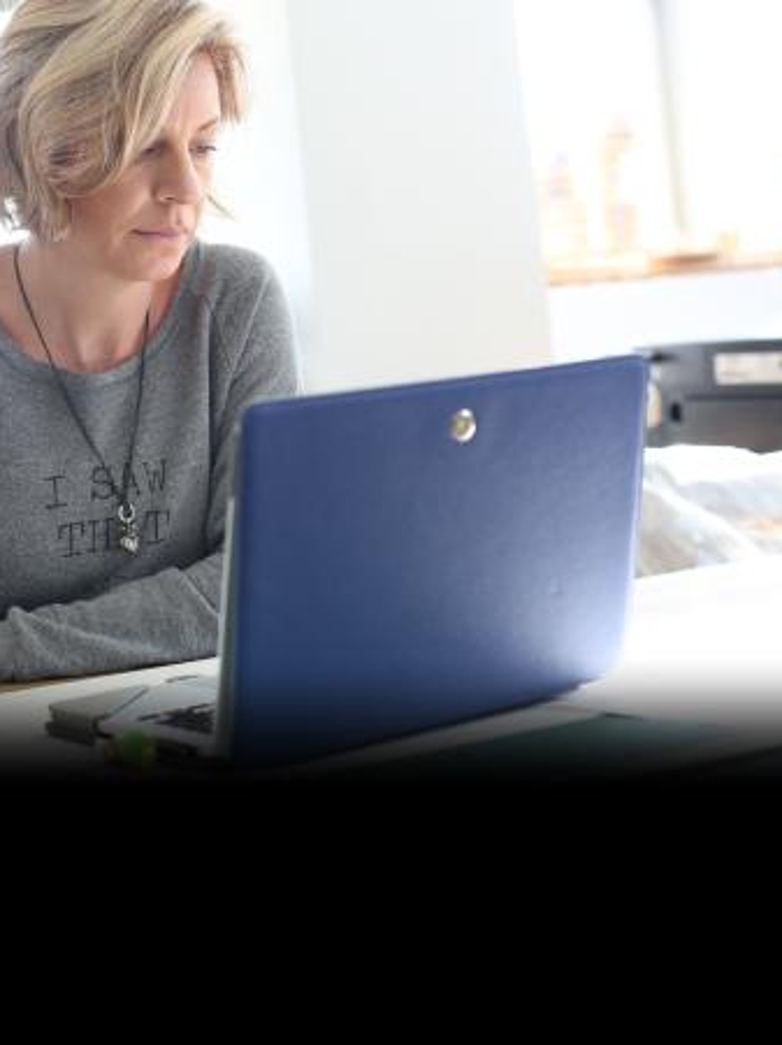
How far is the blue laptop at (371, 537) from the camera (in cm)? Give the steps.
Opposite edges: (106, 719), (618, 654)
Actual span ≈ 31.5 cm
Apparent span = √((618 - 106)² + (719 - 654)²) = 516 px
Focal length ≈ 1960 px
Distance from the camera = focal length · actual span / apparent span = 1960 · 31.5 / 516 = 119.7 cm
